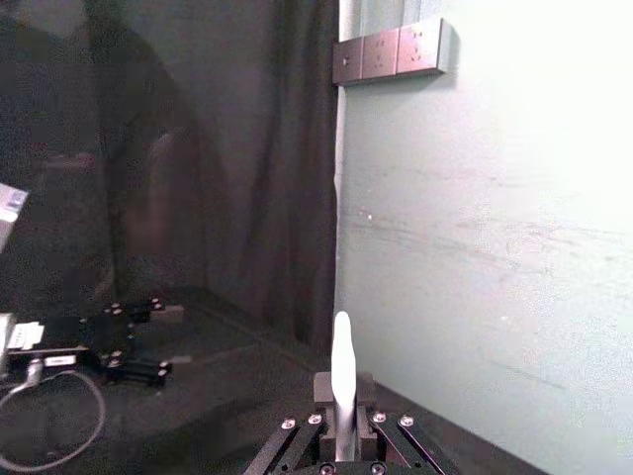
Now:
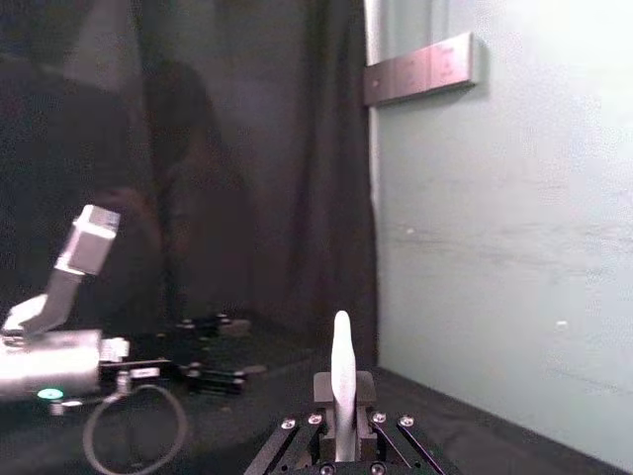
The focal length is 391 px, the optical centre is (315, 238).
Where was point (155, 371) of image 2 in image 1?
[72, 359]
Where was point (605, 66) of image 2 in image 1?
[569, 67]
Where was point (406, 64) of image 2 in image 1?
[377, 45]
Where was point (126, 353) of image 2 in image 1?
[39, 340]
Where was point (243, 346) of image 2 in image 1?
[189, 327]
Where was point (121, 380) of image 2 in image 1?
[30, 369]
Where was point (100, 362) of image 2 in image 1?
[7, 350]
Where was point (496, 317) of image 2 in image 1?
[445, 308]
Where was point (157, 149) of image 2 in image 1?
[107, 115]
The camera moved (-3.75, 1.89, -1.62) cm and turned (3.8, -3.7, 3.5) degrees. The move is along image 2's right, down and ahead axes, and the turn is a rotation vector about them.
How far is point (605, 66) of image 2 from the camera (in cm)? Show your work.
In image 1: (569, 67)
Lens distortion: small
Corrected for the turn = (569, 67) rotated by (-3.8, 3.7, -3.5) degrees = (588, 74)
Parallax in x = 588 - 605 = -17 px
Pixels from centre = 588 - 315 = 273 px
Depth = (focal length · move right - pixels from centre · move ahead) / parallax = (391 · (-3.75) - 273 · (-1.62)) / (-17) = (-1466.25 - (-442.26)) / (-17) = -1023.99 / (-17) = 60.2 cm
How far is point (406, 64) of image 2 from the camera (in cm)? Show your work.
In image 1: (377, 45)
Lens distortion: small
Corrected for the turn = (377, 45) rotated by (-3.8, 3.7, -3.5) degrees = (390, 70)
Parallax in x = 390 - 406 = -16 px
Pixels from centre = 390 - 315 = 75 px
Depth = (focal length · move right - pixels from centre · move ahead) / parallax = (391 · (-3.75) - 75 · (-1.62)) / (-16) = (-1466.25 - (-121.5)) / (-16) = -1344.75 / (-16) = 84.0 cm
